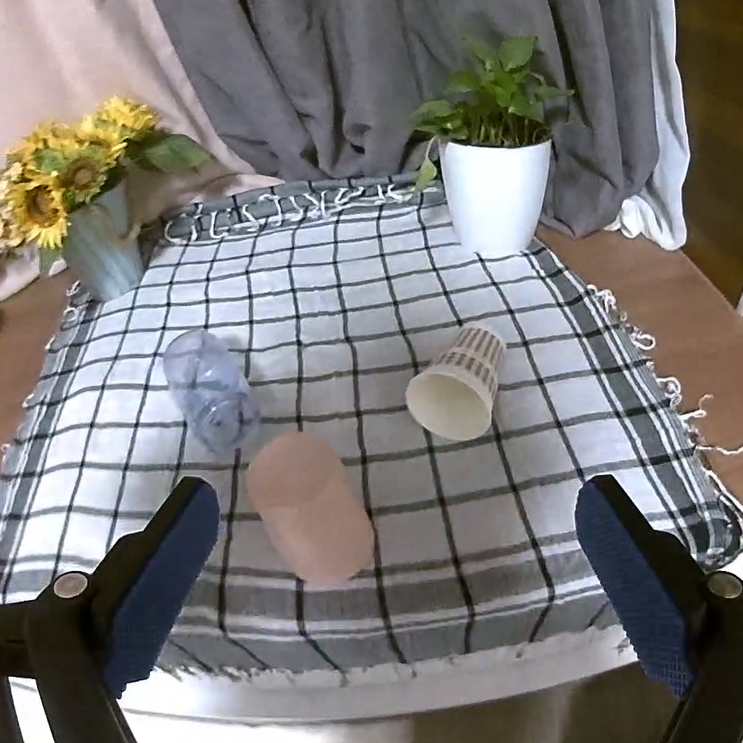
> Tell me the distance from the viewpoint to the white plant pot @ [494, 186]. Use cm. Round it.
55 cm
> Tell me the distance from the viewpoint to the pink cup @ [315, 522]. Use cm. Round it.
29 cm
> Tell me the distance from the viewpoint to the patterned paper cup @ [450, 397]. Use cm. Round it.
40 cm
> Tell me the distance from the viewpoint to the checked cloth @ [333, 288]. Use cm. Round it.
60 cm
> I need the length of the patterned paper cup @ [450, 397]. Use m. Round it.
0.10 m
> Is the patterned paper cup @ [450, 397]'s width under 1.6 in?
no
